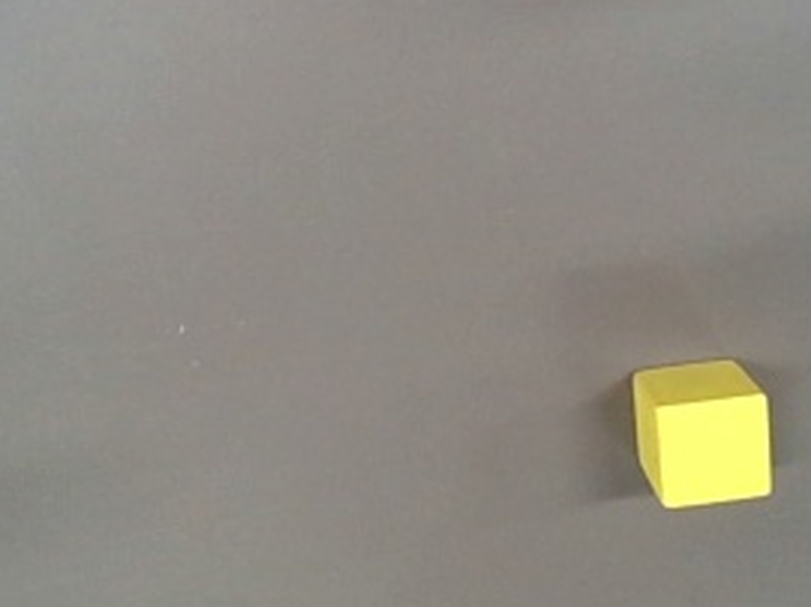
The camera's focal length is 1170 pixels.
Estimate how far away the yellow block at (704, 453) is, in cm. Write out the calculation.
True size ≈ 6.3 cm
Endpoints: (696, 366), (710, 503)
Size in pixels = √((710 − 696)² + (503 − 366)²) = 138 px
Distance = focal length × true size ÷ size in pixels = 1170 × 6.3 ÷ 138 = 53.4 cm
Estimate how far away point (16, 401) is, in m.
0.560
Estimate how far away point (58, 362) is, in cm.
55.5
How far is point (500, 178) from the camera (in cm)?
53.6
